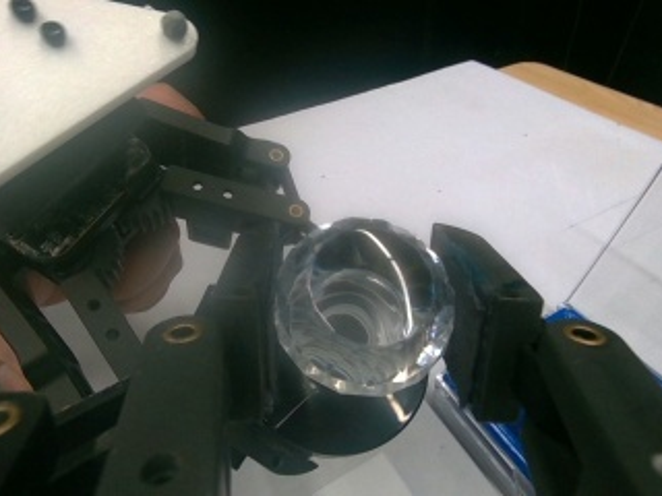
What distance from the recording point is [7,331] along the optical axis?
114 mm

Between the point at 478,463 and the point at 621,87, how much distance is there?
145.8 cm

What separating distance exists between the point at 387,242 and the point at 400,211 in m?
0.25

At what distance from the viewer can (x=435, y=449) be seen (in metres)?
0.20

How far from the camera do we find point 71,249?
121 millimetres

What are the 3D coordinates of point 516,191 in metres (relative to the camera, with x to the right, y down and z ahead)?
(0.142, -0.044, 0.347)

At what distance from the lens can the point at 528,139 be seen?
0.40 meters

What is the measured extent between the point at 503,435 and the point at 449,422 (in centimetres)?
2.7

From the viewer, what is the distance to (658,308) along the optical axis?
0.841 ft

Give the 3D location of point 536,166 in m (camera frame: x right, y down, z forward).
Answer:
(0.167, -0.067, 0.369)

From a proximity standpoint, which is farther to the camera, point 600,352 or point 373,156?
point 373,156

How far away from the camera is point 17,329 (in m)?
0.11

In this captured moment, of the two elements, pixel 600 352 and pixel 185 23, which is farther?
pixel 185 23

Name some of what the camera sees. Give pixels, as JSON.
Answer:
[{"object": "faceted clear glass knob", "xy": [363, 300]}]

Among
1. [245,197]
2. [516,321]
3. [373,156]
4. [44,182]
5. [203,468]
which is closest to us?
[203,468]

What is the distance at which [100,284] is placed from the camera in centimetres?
12.5

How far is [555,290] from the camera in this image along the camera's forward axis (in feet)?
0.89

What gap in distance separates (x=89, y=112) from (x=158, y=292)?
0.353ft
